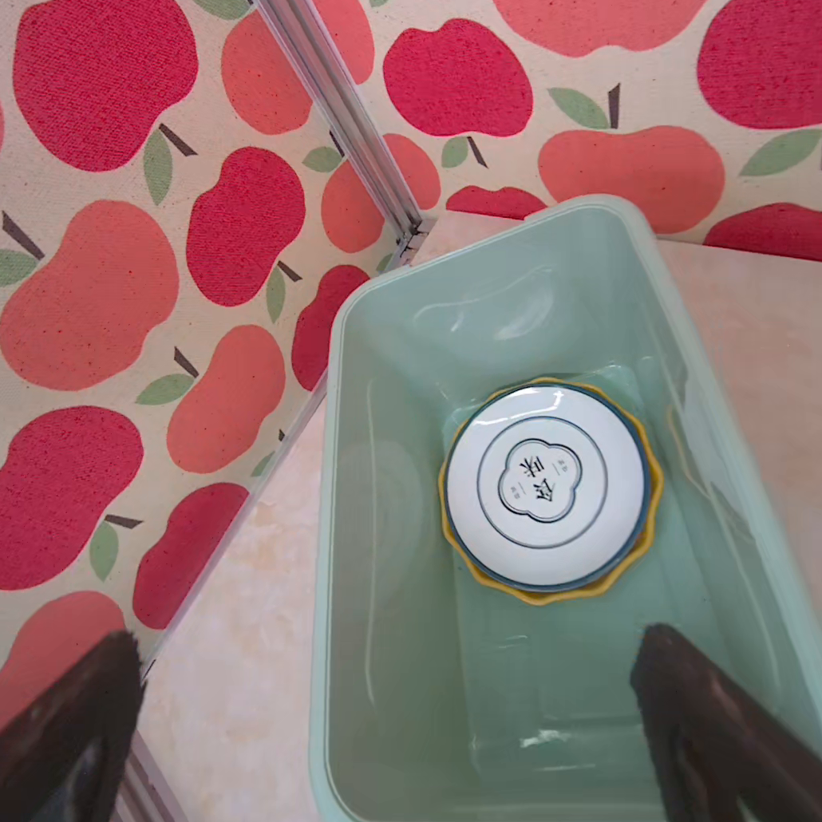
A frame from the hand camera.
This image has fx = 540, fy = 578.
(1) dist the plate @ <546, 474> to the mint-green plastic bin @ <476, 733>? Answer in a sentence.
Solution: The Euclidean distance from the plate @ <546, 474> to the mint-green plastic bin @ <476, 733> measures 20.5 centimeters.
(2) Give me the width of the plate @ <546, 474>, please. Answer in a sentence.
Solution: Side to side, the width of the plate @ <546, 474> is about 18.1 centimeters.
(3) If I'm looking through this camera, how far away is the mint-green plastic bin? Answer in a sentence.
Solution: The camera sees the mint-green plastic bin at a depth of 43.0 centimeters.
